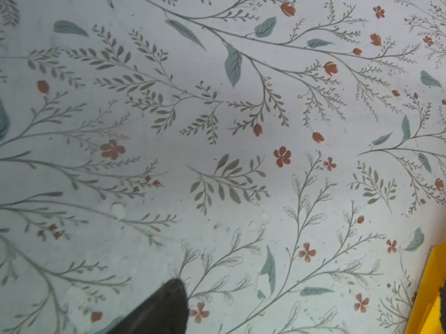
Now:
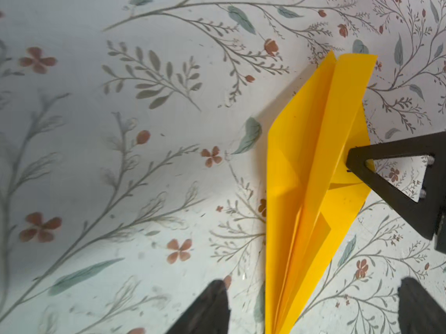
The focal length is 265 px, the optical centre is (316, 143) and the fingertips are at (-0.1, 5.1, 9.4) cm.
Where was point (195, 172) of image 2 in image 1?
[381, 253]
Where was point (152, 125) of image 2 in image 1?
[366, 214]
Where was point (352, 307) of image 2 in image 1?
out of view
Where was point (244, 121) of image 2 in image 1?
[414, 229]
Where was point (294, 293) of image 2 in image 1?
out of view
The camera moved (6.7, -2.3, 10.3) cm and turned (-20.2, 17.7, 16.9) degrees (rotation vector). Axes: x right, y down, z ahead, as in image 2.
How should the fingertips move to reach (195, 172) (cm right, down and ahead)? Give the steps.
Match in image 1: (381, 253)
Lens distortion: small
Without the rotation = (381, 253) rotated by (20.2, -17.7, -16.9) degrees = (310, 143)
Parallax in x = 310 - 195 = 115 px
Pixels from centre = 310 - 316 = -6 px
Depth = (focal length * move right - pixels from centre * move ahead) / parallax = (265 * 6.7 - (-6) * 10.3) / 115 = (1775.5 - (-61.8)) / 115 = 1837.3 / 115 = 16.0 cm
Right of the camera: about -7.3 cm
Down from the camera: about 1.6 cm
From the fingertips = (right, down, depth) - fingertips = (-7.3, 1.6, 16.0) - (-0.1, 5.1, 9.4) = (-7.2, -3.5, 6.6) cm
Is that point where the fingertips would close? no
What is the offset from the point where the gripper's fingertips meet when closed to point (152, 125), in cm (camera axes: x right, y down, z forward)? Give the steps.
Match in image 1: (366, 214)
Lens distortion: small
Without the rotation = (366, 214) rotated by (20.2, -17.7, -16.9) degrees = (288, 114)
Parallax in x = 288 - 152 = 136 px
Pixels from centre = 288 - 316 = -28 px
Depth = (focal length * move right - pixels from centre * move ahead) / parallax = (265 * 6.7 - (-28) * 10.3) / 136 = (1775.5 - (-288.4)) / 136 = 2063.9 / 136 = 15.2 cm
Right of the camera = (x - centre x) * depth / focal length = (152 - 316) * 15.2 / 265 = -9.4 cm
Down from the camera = (y - centre y) * depth / focal length = (125 - 143) * 15.2 / 265 = -1.0 cm
From the fingertips = (right, down, depth) - fingertips = (-9.4, -1.0, 15.2) - (-0.1, 5.1, 9.4) = (-9.3, -6.1, 5.8) cm
Is that point where the fingertips would close? no
